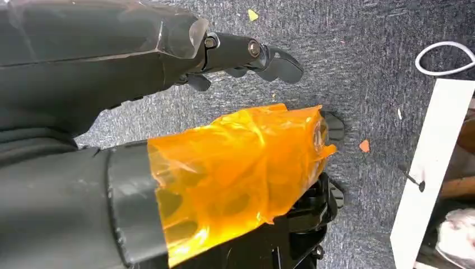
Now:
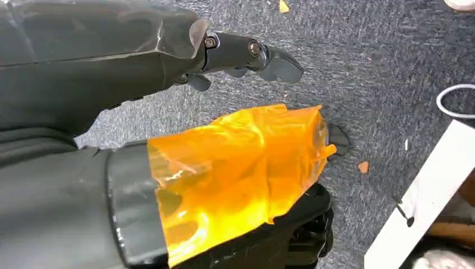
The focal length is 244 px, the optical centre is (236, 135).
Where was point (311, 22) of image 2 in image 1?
[281, 22]
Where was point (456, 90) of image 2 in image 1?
[431, 50]
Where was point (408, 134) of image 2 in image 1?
[398, 103]
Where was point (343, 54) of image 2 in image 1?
[317, 44]
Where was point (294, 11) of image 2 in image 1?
[263, 16]
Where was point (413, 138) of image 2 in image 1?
[404, 105]
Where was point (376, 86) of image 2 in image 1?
[356, 65]
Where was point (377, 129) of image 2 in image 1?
[368, 105]
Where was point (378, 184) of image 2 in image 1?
[384, 159]
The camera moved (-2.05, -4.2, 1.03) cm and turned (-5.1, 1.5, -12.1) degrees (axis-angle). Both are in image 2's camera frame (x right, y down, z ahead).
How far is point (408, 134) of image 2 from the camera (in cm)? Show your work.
In image 1: (398, 103)
Lens distortion: small
Corrected for the turn = (398, 103) rotated by (5.1, -1.5, 12.1) degrees = (396, 116)
Disparity in y = 116 - 134 = -18 px
Pixels from centre = 116 - 135 = -19 px
Depth = (focal length · move down - pixels from centre · move ahead) / disparity = (244 · (-4.2) - (-19) · 1.03) / (-18) = (-1024.8 - (-19.57)) / (-18) = -1005.23 / (-18) = 55.8 cm
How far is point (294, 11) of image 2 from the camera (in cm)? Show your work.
In image 1: (263, 16)
Lens distortion: small
Corrected for the turn = (263, 16) rotated by (5.1, -1.5, 12.1) degrees = (285, -3)
Disparity in y = -3 - 11 = -14 px
Pixels from centre = -3 - 135 = -138 px
Depth = (focal length · move down - pixels from centre · move ahead) / disparity = (244 · (-4.2) - (-138) · 1.03) / (-14) = (-1024.8 - (-142.14)) / (-14) = -882.66 / (-14) = 63.0 cm
